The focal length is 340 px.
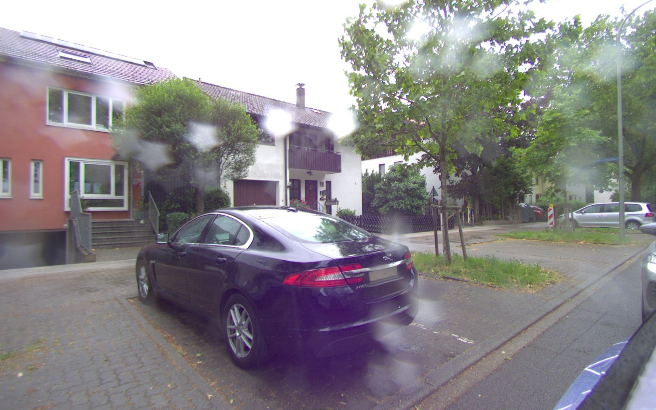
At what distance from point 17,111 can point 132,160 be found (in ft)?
18.9

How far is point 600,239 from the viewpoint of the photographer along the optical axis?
13176mm

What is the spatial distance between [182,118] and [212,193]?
140 inches

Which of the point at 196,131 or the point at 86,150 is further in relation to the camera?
the point at 86,150

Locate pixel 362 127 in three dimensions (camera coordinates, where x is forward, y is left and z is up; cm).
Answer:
(725, -83, 151)

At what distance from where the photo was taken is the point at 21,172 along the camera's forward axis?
41.7 feet

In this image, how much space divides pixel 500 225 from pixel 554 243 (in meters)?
10.6

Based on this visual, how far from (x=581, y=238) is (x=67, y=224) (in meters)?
20.4

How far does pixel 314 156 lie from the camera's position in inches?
728

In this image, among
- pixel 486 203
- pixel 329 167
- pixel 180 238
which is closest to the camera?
pixel 180 238

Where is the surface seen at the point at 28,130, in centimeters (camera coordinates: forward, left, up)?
(1287, 1120, 258)

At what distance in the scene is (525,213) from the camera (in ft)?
95.6

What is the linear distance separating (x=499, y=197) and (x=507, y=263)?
19.1 m

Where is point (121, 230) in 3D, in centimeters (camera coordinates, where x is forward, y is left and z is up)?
(1190, 710, -99)

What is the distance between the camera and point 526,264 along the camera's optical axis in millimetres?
7714

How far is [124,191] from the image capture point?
1474cm

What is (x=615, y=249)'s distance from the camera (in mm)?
10914

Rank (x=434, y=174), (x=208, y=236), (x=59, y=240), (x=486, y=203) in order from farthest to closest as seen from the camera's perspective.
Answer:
(x=434, y=174), (x=486, y=203), (x=59, y=240), (x=208, y=236)

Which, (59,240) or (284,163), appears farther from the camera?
(284,163)

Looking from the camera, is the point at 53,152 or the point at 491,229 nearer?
the point at 53,152

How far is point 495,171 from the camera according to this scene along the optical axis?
2548cm

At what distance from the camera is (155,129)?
33.2 feet

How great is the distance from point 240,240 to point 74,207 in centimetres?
1297
